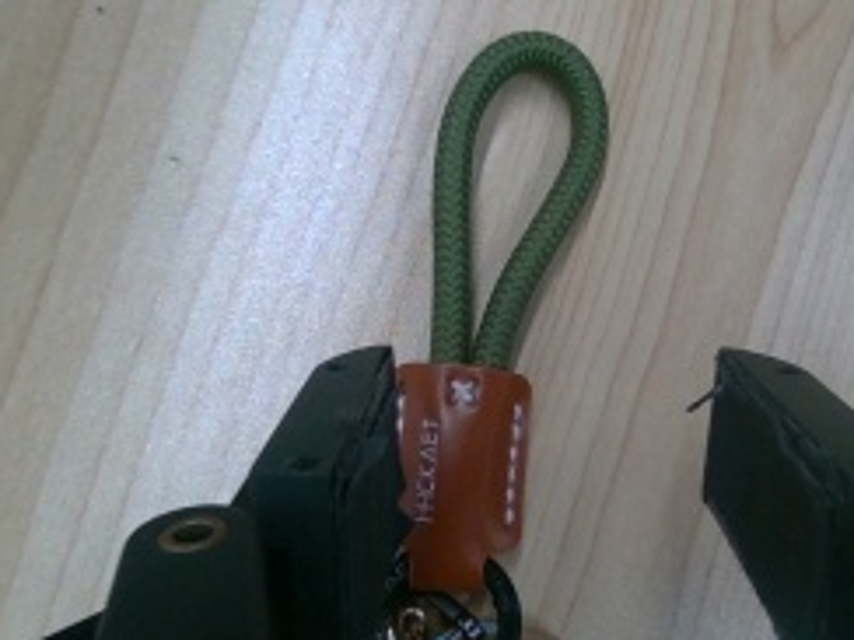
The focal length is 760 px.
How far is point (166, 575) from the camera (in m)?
0.068
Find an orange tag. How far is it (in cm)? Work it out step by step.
Location: (463, 403)
Endpoints: (465, 365), (465, 589)
Span in the image = 589 − 365 = 224 px
Real span ≈ 3.9 cm
Depth = focal length × real span / span in the image = 760 × 3.9 / 224 = 13.2 cm
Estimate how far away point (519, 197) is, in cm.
14.8
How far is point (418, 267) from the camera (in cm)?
14.6
